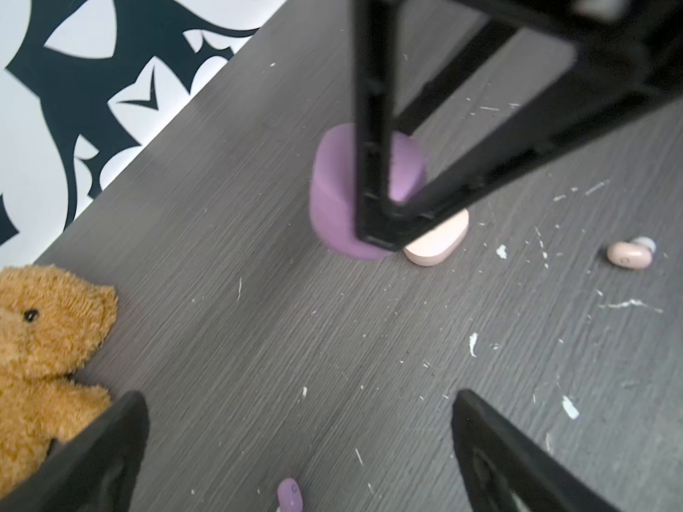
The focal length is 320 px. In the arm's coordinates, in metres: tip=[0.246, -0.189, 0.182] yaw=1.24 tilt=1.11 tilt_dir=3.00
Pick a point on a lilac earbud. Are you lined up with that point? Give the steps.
Lilac earbud: at (290, 495)
Spot straight below the gripper: (381, 441)
Gap right in the image ≈ -0.066 m
Gap up in the image ≈ -0.029 m
Image right, in the arm's axes = (cos(yaw), sin(yaw)) = (cos(1.24), sin(1.24)) = (0.325, 0.946)
Image up, in the arm's axes = (-sin(yaw), cos(yaw)) = (-0.946, 0.325)
Move = gap right · image right + gap up · image up = -0.066 · (0.325, 0.946) + (-0.029) · (-0.946, 0.325) = (0.006, -0.072) m
Target = tip + move = (0.246, -0.189) + (0.006, -0.072) = (0.252, -0.261) m
Length of the move = √(0.006² + (-0.072)²) = 0.072 m
Lined up (within 0.02 m)? 0.072 ≥ 0.02, so no
